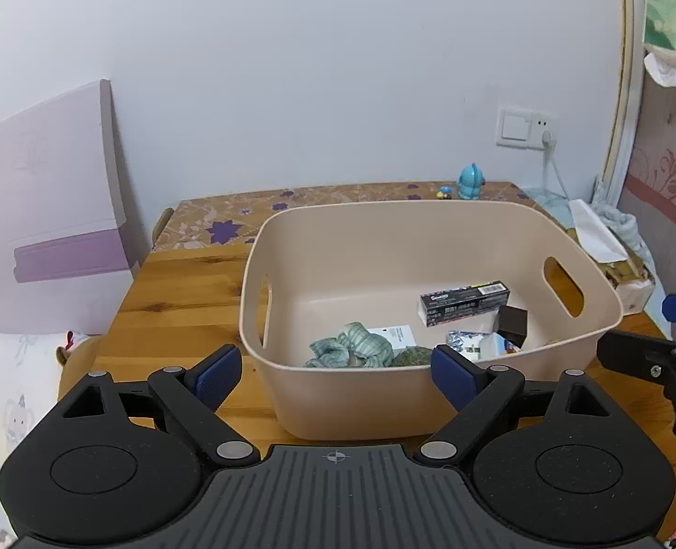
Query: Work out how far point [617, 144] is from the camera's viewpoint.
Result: 64.5 centimetres
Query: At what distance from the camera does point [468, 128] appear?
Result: 63.7 centimetres
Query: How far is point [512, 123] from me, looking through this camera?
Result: 63.1 centimetres
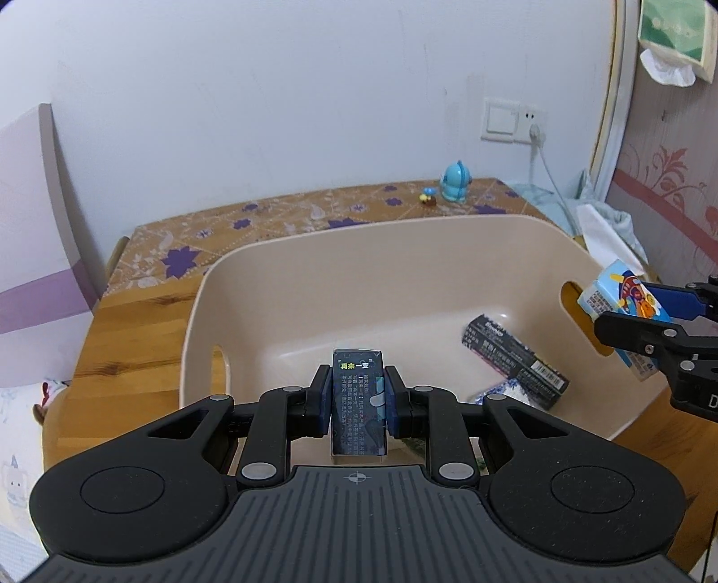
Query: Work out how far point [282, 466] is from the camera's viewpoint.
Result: 6.3 centimetres
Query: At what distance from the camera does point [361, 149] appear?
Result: 55.2 centimetres
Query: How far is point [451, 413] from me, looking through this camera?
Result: 8.6 centimetres
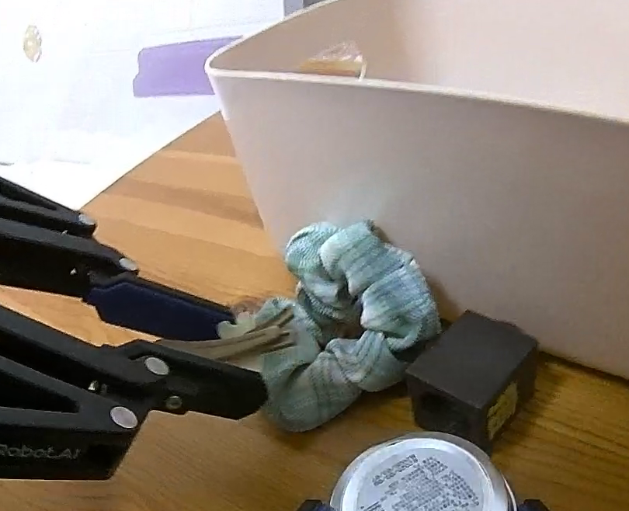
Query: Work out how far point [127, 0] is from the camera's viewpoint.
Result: 91.8 centimetres
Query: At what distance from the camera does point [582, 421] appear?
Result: 19.8 centimetres
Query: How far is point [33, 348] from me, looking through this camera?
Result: 12.8 centimetres
